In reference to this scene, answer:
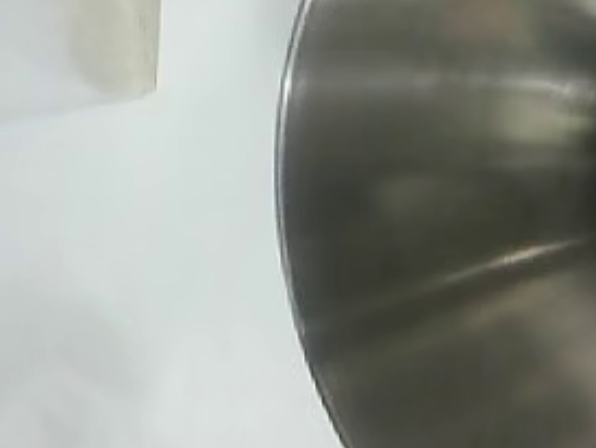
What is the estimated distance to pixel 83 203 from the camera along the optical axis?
37.0 cm

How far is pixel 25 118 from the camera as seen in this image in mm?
345

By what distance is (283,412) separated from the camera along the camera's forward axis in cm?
32.7

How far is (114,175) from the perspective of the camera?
35.7 cm

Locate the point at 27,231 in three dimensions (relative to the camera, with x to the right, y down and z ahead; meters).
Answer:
(-0.091, 0.003, 0.393)

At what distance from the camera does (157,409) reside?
363 mm

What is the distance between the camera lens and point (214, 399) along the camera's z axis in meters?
0.345

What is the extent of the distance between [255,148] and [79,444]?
0.142m

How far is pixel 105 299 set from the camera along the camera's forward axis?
0.371 metres

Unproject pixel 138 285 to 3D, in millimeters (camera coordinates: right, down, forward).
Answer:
(-50, 20, 359)

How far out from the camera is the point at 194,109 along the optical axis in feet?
1.063

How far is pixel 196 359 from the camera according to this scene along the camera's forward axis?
0.347m

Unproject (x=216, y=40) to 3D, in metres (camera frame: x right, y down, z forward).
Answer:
(-0.021, -0.049, 0.310)
